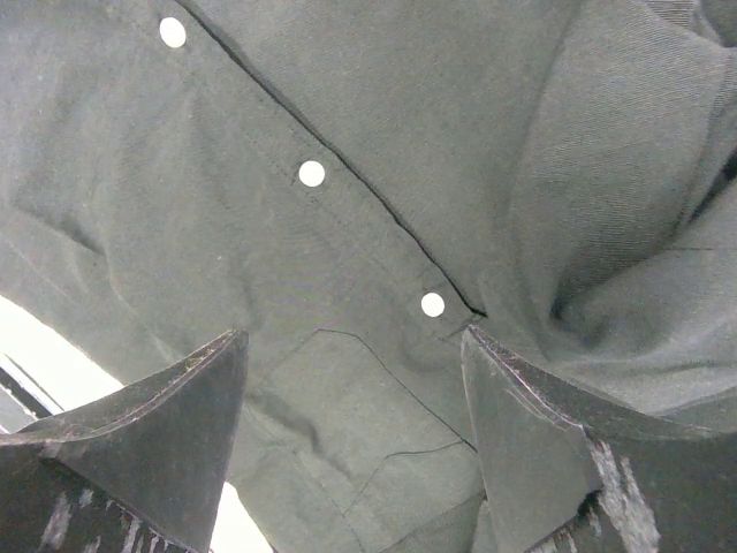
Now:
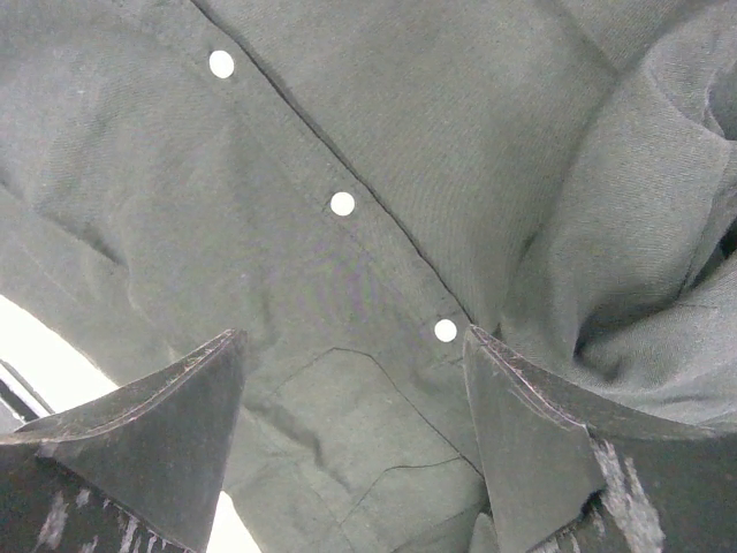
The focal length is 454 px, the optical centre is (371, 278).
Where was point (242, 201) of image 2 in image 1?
[210, 179]
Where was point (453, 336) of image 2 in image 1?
[440, 311]
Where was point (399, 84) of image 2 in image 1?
[358, 36]
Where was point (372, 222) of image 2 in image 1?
[345, 192]
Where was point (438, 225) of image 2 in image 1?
[415, 189]
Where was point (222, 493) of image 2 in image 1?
[226, 486]
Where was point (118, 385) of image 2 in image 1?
[114, 378]
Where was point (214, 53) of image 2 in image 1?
[164, 21]
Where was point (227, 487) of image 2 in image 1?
[230, 479]
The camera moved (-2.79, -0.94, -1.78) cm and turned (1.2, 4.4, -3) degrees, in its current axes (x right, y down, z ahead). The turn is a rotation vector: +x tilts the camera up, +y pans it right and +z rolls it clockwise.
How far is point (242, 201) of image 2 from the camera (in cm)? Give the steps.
Same point in image 1: (210, 179)
Lens distortion: small
With the camera's turn undone = (210, 179) rotated by (-1.2, -4.4, 3) degrees = (176, 177)
Shift in x = 176 − 242 = -66 px
Pixels from centre = 176 − 371 = -195 px
Depth = (focal length × move right − pixels from centre × move ahead) / shift = (454 × (-2.79) − (-195) × (-1.78)) / (-66) = (-1266.66 − 347.1) / (-66) = -1613.76 / (-66) = 24.5 cm
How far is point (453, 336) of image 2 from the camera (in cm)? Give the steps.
Same point in image 1: (440, 311)
Lens distortion: small
With the camera's turn undone = (440, 311) rotated by (-1.2, -4.4, 3) degrees = (403, 323)
Shift in x = 403 − 453 = -50 px
Pixels from centre = 403 − 371 = 32 px
Depth = (focal length × move right − pixels from centre × move ahead) / shift = (454 × (-2.79) − 32 × (-1.78)) / (-50) = (-1266.66 − (-56.96)) / (-50) = -1209.7 / (-50) = 24.2 cm
